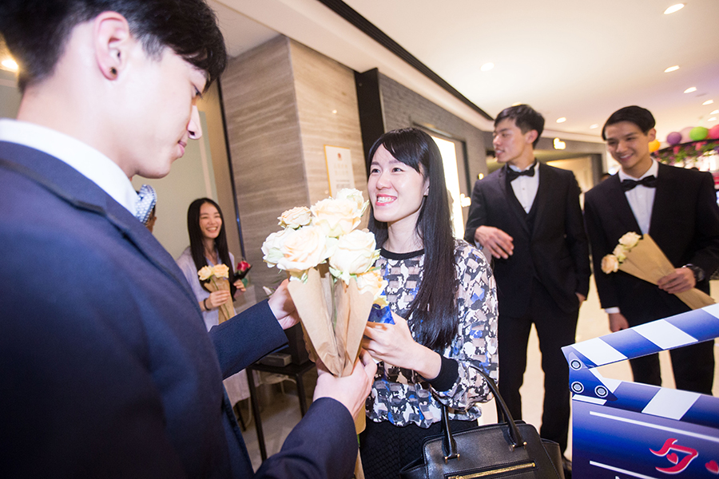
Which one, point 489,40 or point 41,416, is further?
point 489,40

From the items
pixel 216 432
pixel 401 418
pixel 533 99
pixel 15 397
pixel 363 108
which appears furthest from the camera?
pixel 533 99

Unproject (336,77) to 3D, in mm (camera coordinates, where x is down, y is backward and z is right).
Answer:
(-1951, -3992, -273)

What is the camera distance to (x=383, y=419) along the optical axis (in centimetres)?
135

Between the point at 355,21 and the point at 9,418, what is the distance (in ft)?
13.0

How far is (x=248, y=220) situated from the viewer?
380 cm

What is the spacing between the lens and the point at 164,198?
3.21m

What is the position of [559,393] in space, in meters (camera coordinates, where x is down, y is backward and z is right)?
(1.03, -2.23, 1.34)

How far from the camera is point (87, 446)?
1.25 feet

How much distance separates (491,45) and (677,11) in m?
2.40

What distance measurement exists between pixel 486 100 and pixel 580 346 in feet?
25.0

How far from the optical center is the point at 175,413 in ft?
1.64

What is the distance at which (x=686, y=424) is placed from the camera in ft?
1.82

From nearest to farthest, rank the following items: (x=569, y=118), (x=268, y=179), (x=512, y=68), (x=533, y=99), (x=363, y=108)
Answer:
1. (x=268, y=179)
2. (x=363, y=108)
3. (x=512, y=68)
4. (x=533, y=99)
5. (x=569, y=118)

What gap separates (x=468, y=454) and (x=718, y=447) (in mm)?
619

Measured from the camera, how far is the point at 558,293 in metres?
2.23

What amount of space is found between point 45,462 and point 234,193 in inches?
150

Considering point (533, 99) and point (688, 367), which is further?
point (533, 99)

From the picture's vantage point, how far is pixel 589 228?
2.41m

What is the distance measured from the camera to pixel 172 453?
17.6 inches

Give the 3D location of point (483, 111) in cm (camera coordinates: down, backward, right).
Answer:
(-306, -795, 297)

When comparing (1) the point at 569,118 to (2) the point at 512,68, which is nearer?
(2) the point at 512,68

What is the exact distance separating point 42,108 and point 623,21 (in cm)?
624
